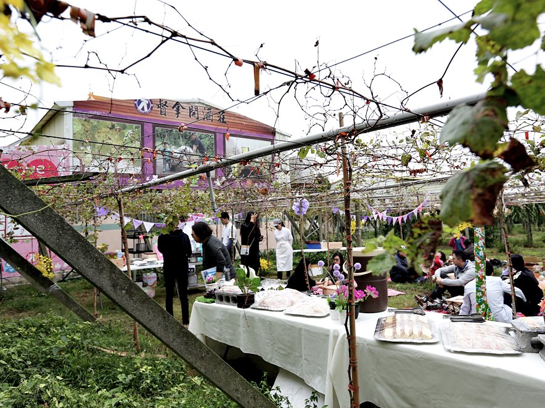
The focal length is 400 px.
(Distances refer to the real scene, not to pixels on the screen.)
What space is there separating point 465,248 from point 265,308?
5198mm

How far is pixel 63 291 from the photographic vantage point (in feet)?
15.1

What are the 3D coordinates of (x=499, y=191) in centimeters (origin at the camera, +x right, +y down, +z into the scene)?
(28, -2, 49)

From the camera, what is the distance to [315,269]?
8.30 metres

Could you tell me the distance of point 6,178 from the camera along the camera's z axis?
4.81 ft

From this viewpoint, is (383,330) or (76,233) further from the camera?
(383,330)

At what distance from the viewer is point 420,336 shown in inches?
104

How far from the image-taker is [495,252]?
1452 cm

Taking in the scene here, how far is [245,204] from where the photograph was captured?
9.39 metres

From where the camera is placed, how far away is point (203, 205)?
356 inches

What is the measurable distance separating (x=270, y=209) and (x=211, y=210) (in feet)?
9.63

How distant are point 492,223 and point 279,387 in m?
3.47

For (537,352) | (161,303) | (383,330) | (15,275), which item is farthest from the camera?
(15,275)

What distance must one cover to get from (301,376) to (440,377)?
129cm

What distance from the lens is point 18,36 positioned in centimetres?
41

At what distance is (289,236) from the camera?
9.38m

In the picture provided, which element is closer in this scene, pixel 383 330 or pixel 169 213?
pixel 383 330

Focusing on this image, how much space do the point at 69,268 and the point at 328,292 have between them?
29.8 ft

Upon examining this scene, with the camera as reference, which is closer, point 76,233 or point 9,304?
point 76,233

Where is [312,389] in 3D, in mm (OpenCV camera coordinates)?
(328, 1531, 3280)

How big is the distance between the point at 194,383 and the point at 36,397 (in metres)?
1.23

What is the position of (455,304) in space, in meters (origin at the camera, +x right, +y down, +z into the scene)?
(2.46, 1.35, 5.34)

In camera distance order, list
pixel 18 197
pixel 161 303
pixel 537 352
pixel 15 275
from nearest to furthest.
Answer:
1. pixel 18 197
2. pixel 537 352
3. pixel 161 303
4. pixel 15 275
